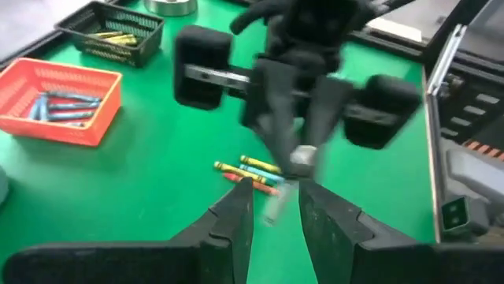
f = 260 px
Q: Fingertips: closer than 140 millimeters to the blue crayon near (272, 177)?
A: no
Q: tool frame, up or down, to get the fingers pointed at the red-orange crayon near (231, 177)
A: down
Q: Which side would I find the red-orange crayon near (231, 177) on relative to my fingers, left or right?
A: left
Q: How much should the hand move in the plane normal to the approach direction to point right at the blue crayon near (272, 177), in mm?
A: right by 15 millimeters, down by 117 millimeters
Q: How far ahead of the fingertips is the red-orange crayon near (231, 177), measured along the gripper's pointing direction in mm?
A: 230 millimeters
